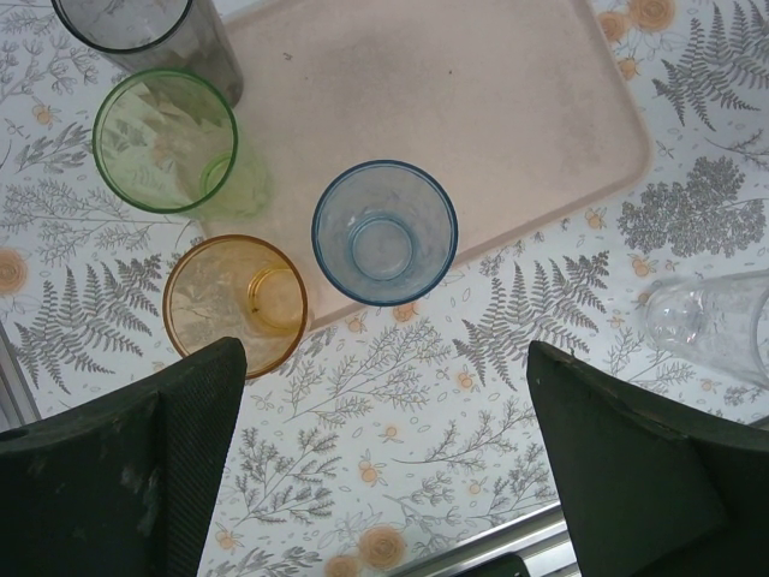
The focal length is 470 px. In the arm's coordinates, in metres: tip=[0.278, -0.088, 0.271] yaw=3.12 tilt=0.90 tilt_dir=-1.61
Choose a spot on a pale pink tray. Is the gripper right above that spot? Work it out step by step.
Pale pink tray: at (502, 96)
Where the gripper would land: (384, 320)
Error right in the picture ≈ 0.104 m
Error up in the picture ≈ 0.194 m
Picture right, in the arm's axes = (cos(yaw), sin(yaw)) = (cos(3.12), sin(3.12)) = (-1.000, 0.022)
Picture up, in the arm's axes = (-sin(yaw), cos(yaw)) = (-0.022, -1.000)
Move = error right × picture right + error up × picture up = 0.104 × (-1.000, 0.022) + 0.194 × (-0.022, -1.000) = (-0.108, -0.192) m
Target = tip + move = (0.278, -0.088) + (-0.108, -0.192) = (0.170, -0.280) m
Length of the move = √((-0.108)² + (-0.192)²) = 0.220 m
Lined up (within 0.02 m)? 0.220 ≥ 0.02, so no
